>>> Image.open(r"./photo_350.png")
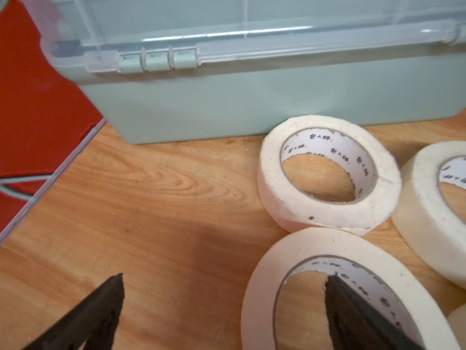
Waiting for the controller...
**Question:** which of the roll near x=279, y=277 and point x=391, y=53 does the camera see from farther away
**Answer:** Farther: point x=391, y=53

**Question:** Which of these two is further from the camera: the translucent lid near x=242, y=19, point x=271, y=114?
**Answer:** Point x=271, y=114 is further.

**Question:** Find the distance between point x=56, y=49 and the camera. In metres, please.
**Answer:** Roughly 0.139 m from the viewpoint.

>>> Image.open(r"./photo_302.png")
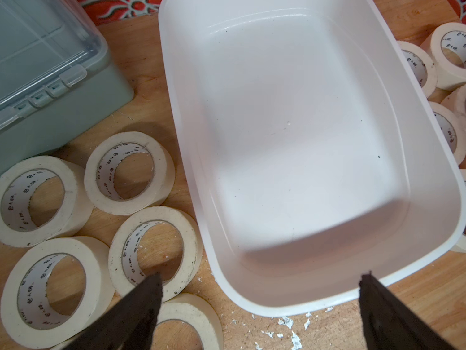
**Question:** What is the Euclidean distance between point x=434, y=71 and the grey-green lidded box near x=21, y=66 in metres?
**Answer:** Roughly 0.572 m.

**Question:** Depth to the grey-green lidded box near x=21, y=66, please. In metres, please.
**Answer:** Its depth is about 0.225 m.

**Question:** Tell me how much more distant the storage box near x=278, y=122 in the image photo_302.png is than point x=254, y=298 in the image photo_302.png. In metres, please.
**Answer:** It's 0.123 m deeper.

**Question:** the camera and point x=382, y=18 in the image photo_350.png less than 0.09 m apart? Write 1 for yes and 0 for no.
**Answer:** 0

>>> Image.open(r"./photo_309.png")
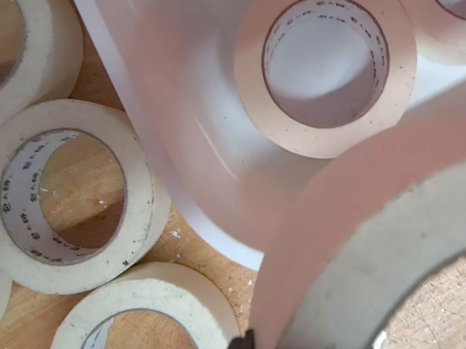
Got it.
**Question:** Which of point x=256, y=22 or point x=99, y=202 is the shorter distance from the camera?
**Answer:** Point x=256, y=22 is the nearer one.

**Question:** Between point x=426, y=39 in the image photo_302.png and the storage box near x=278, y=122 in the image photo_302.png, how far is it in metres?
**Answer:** About 0.365 m, straight-line.

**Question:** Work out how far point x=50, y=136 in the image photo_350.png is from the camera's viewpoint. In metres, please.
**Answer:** The camera is 0.255 m from point x=50, y=136 in the image photo_350.png.

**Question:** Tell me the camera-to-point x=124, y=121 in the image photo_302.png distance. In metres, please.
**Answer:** About 0.376 m.

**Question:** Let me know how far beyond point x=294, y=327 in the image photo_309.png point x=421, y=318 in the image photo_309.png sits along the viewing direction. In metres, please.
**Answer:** Close to 0.172 m.

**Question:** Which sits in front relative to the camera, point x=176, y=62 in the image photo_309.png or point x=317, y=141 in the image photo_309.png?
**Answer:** Point x=317, y=141 in the image photo_309.png is closer to the camera.

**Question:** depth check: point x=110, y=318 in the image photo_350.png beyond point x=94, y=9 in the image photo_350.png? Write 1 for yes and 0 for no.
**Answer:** 0

